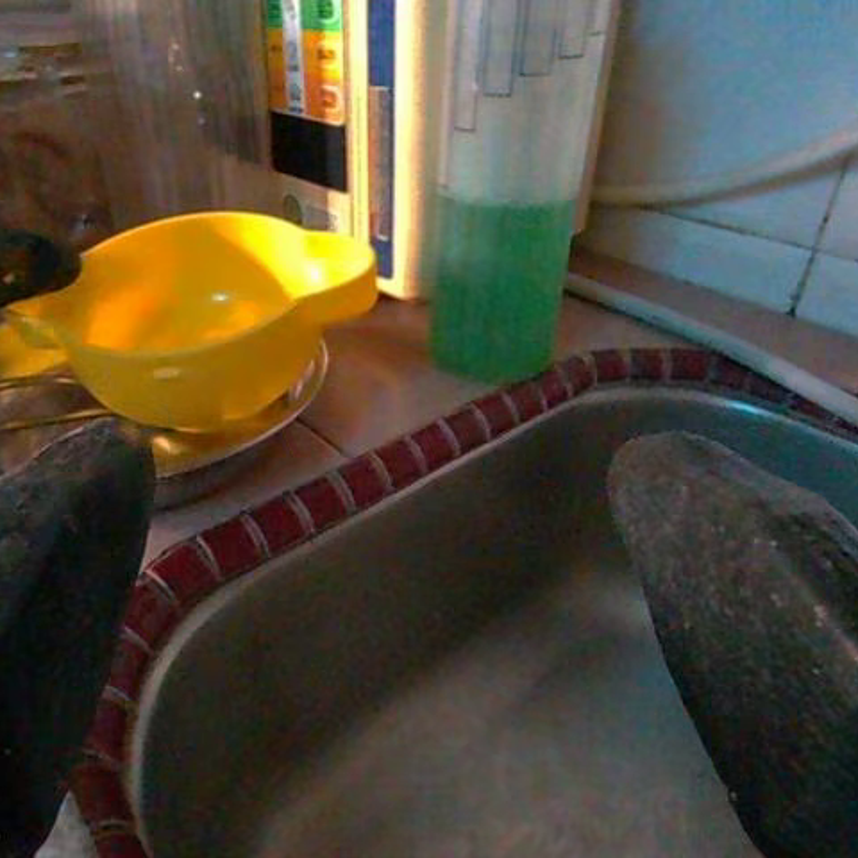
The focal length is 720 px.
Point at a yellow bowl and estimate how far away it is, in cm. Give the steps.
Position in the image: (190, 317)
Edges: (89, 389), (314, 232)
Apparent size = √((314 − 89)² + (389 − 232)²) = 274 px
Physical size ≈ 11.1 cm
Depth = focal length × physical size ÷ apparent size = 720 × 11.1 ÷ 274 = 29.2 cm
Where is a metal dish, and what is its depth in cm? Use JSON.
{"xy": [199, 463], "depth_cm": 25.0}
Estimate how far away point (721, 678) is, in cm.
7.2
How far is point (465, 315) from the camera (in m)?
0.323
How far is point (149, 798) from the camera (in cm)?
19.5
